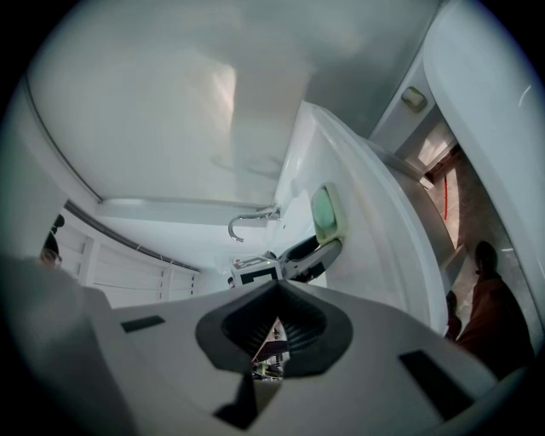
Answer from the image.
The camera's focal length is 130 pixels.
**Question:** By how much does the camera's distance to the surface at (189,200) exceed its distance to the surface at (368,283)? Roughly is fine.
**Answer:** Relative to the surface at (368,283), the surface at (189,200) is further back by 0.66 meters.

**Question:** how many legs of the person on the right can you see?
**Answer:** Two legs

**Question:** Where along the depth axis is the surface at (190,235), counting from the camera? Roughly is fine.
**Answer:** In this image, the depth of the surface at (190,235) is roughly 1.01 meters.

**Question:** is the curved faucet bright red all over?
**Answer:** No, the curved faucet is silver, not red.

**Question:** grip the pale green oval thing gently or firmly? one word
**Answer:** Gently

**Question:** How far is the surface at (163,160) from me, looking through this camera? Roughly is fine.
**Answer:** The camera sees the surface at (163,160) at a depth of 0.50 meters.

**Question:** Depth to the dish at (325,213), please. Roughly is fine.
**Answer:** The dish at (325,213) sits 0.25 meters from the camera.

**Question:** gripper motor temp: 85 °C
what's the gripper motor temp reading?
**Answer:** 85 °C

